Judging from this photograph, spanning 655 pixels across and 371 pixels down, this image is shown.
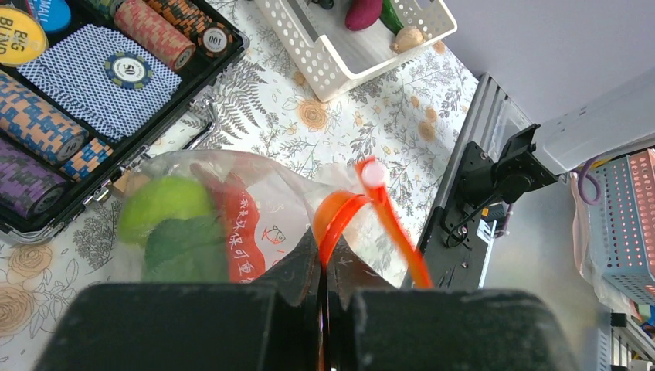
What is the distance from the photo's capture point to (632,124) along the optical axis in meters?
0.352

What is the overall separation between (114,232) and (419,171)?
1.370ft

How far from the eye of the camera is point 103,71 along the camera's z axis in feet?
1.028

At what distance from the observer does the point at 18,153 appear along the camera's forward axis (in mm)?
256

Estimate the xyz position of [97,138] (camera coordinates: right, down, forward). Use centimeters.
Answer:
(-20.1, -4.4, 28.6)

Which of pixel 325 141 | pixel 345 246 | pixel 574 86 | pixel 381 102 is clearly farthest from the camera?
pixel 574 86

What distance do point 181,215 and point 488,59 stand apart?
0.705 metres

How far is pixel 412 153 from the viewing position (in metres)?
0.537

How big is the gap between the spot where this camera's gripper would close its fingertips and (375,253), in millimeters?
311

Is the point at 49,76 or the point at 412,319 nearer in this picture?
the point at 412,319

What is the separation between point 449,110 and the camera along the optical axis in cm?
61.9

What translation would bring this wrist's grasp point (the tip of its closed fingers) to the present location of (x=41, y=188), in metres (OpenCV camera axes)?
(-0.218, -0.019, 0.101)

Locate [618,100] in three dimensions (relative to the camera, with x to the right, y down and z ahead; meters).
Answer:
(0.314, -0.096, 0.357)

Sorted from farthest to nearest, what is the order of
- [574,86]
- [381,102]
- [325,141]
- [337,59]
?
[574,86], [381,102], [325,141], [337,59]

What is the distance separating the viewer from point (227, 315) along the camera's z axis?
0.105ft

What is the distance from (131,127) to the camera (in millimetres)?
313

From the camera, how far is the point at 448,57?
67.1 cm

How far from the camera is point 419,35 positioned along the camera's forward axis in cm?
54.8

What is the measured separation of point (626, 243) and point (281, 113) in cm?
74.4

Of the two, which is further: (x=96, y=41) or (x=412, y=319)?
(x=96, y=41)

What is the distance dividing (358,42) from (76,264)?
1.571ft

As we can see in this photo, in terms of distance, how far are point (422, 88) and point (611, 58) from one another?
0.359m

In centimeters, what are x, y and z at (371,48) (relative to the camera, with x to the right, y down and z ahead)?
(7.2, -23.6, 55.5)

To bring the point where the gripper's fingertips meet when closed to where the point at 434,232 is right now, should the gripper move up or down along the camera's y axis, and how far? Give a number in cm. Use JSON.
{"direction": "down", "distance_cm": 4.7}

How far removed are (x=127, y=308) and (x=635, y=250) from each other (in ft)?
2.940

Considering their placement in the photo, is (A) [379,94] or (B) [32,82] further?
(A) [379,94]

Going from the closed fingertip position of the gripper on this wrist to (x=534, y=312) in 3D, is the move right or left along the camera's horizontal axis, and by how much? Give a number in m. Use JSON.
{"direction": "right", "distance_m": 0.022}
